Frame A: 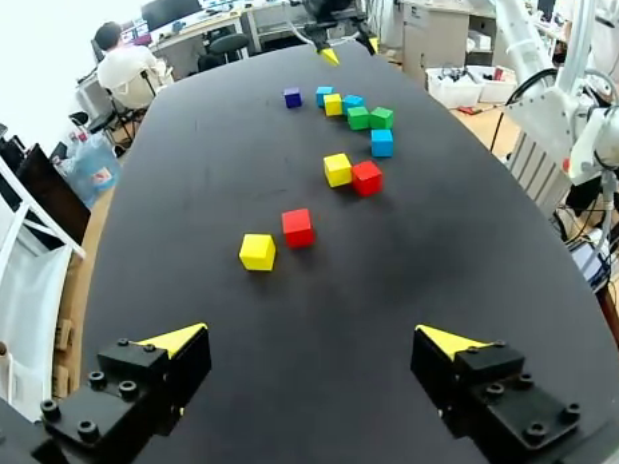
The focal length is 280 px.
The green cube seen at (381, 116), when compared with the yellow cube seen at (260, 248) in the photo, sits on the right.
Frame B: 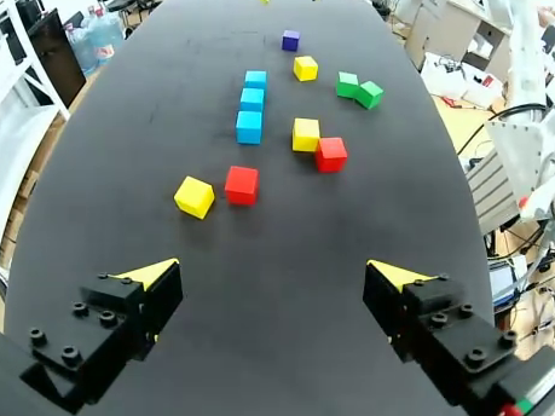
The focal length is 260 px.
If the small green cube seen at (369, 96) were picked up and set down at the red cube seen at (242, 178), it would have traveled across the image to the left.
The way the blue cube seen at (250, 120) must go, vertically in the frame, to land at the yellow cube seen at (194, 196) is down.
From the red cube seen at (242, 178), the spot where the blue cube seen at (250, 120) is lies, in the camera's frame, 5 millimeters to the right, 72 millimeters up and 46 millimeters forward.
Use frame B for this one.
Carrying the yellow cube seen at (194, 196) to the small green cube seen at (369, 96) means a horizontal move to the right in the frame.
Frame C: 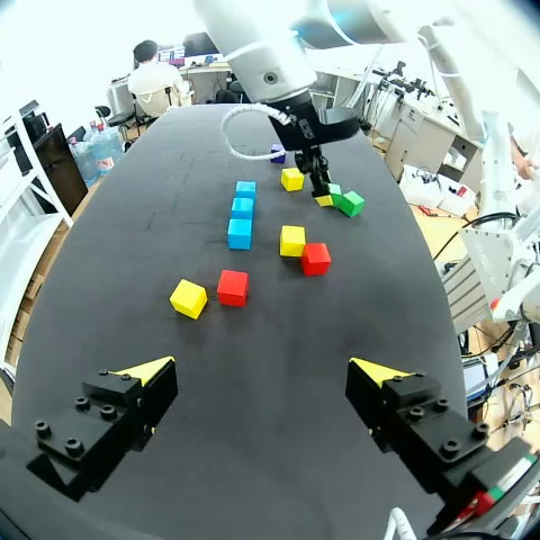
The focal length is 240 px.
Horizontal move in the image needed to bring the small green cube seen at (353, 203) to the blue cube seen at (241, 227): left.
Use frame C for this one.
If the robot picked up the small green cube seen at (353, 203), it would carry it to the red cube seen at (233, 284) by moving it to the left in the frame.
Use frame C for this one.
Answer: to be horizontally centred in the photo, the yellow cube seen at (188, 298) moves right.
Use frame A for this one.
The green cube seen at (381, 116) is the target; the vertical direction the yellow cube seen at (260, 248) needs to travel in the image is up.
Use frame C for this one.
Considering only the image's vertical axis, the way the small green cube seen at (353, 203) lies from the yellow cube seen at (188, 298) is up.
